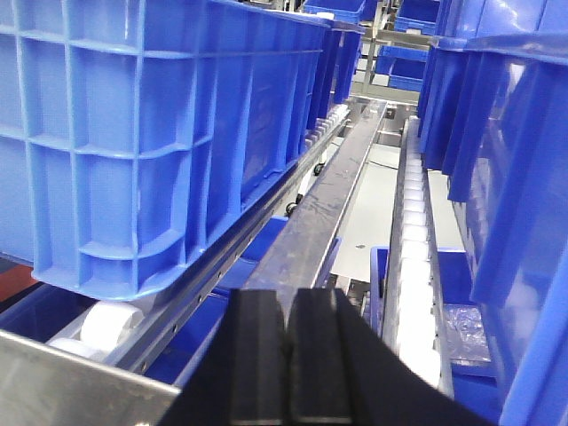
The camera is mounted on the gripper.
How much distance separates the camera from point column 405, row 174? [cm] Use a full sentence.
Measured from the camera, point column 405, row 174 is 57.5 cm away.

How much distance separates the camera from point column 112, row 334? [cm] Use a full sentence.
Measured from the camera, point column 112, row 334 is 25.8 cm away.

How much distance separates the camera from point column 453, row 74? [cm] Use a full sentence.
Measured from the camera, point column 453, row 74 is 55.9 cm away.

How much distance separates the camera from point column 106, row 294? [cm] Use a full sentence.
Measured from the camera, point column 106, row 294 is 23.3 cm away.

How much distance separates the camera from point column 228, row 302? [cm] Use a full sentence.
Measured from the camera, point column 228, row 302 is 10.5 cm away.

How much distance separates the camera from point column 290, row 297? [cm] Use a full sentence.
Measured from the camera, point column 290, row 297 is 27.5 cm away.

